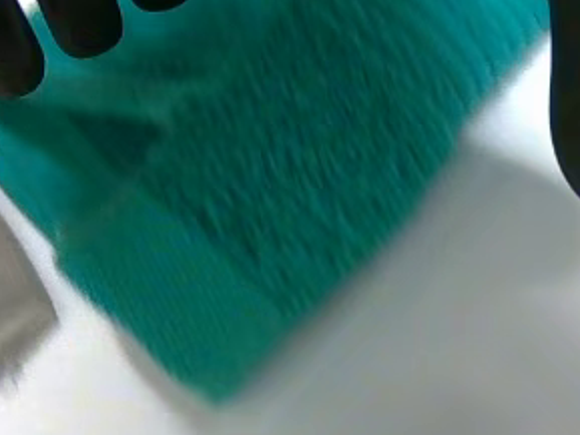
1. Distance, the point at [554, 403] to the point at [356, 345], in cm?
3.6
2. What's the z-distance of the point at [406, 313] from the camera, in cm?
15.2
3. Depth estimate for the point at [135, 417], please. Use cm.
16.2
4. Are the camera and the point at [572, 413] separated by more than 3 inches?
yes
